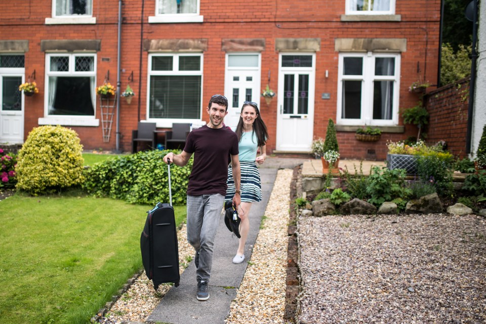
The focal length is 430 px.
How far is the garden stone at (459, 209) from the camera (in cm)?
574.6
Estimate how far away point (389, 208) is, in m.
5.922
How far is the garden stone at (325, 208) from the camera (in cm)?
616.4
